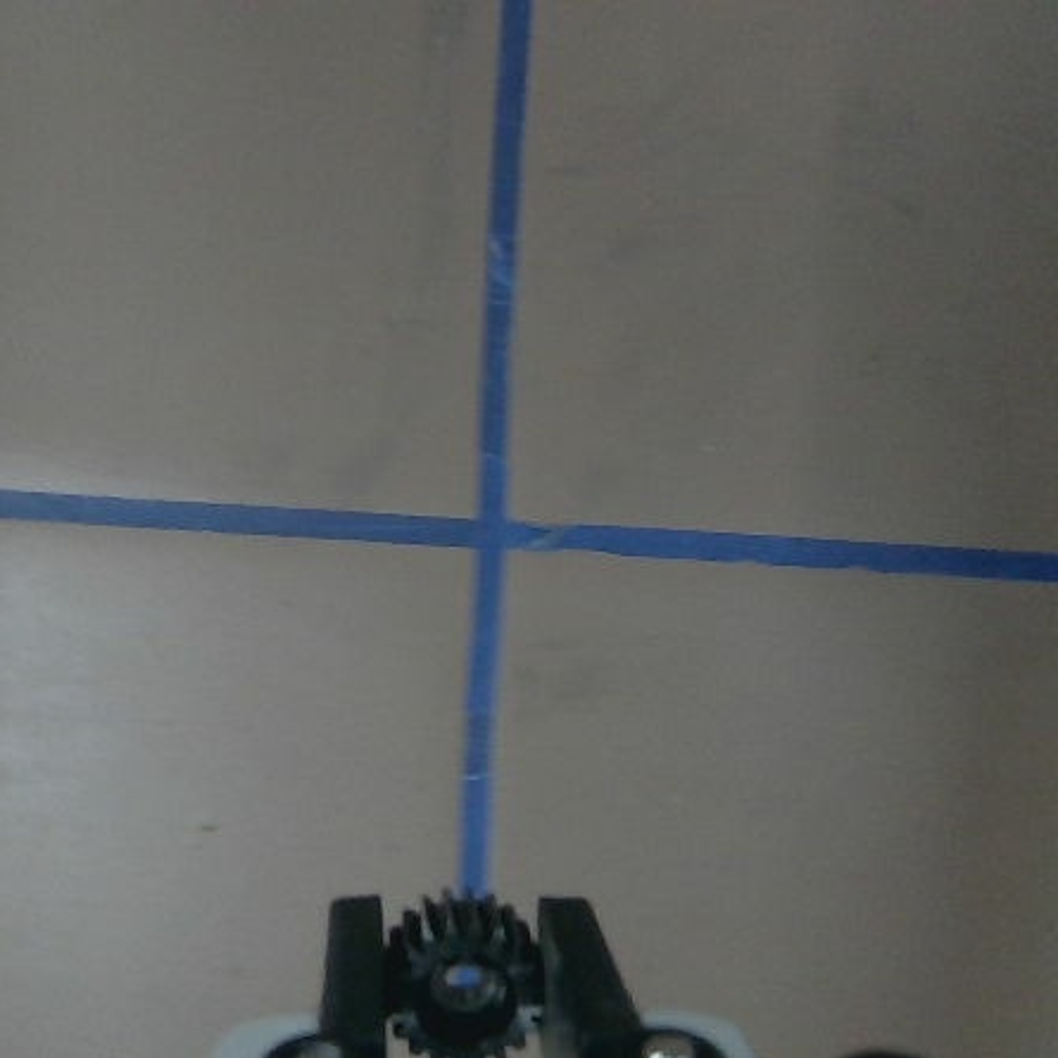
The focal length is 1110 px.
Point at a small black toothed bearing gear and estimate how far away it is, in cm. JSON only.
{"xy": [460, 952], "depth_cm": 13.9}
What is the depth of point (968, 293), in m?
0.36
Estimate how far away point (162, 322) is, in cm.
37.1
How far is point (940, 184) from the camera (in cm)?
35.7
